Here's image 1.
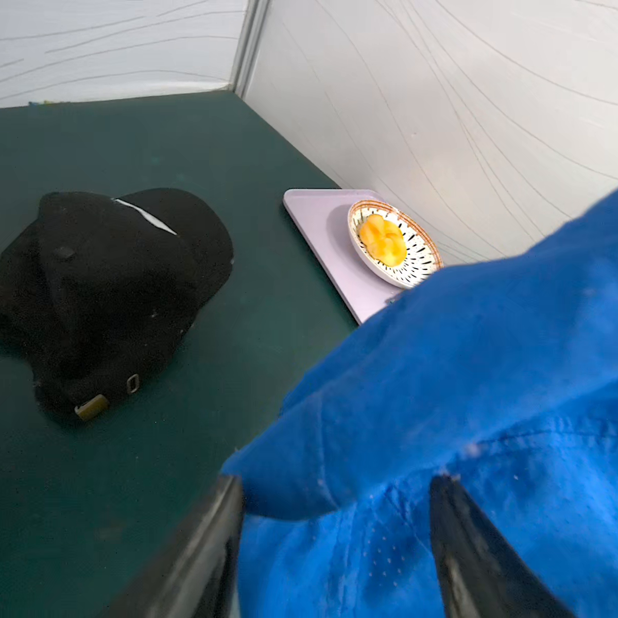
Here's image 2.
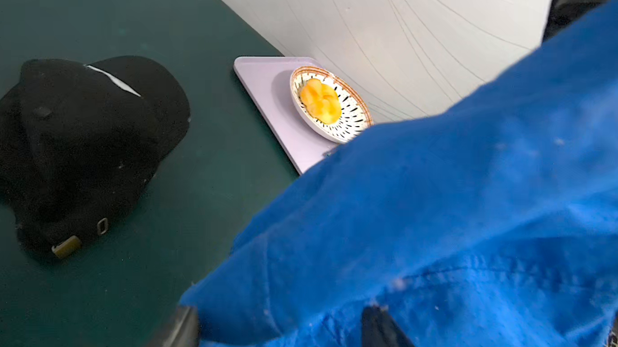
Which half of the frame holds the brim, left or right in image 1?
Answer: left
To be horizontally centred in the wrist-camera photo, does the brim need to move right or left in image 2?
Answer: right
